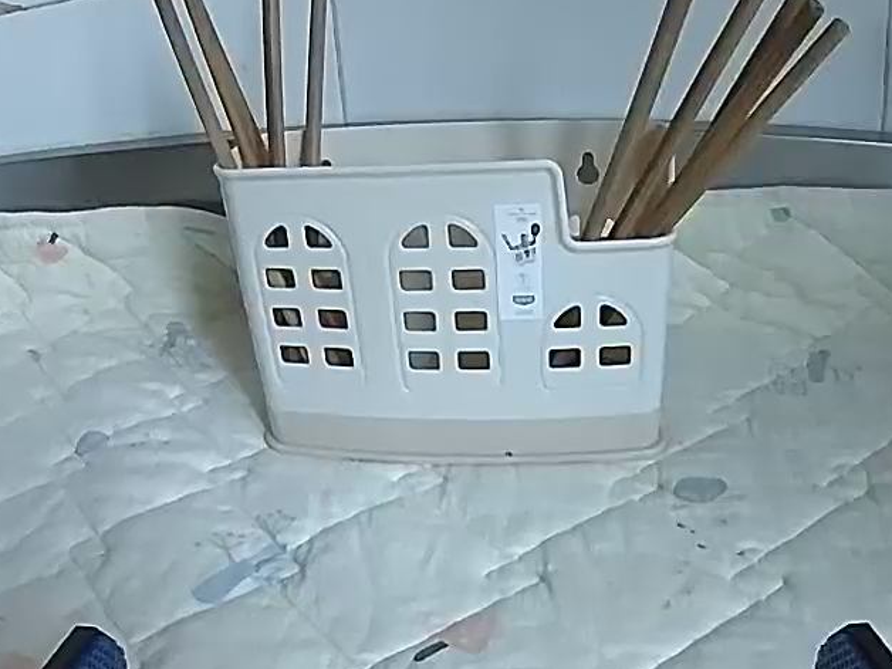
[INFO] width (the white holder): 187 mm
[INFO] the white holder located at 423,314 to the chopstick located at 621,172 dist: 103 mm
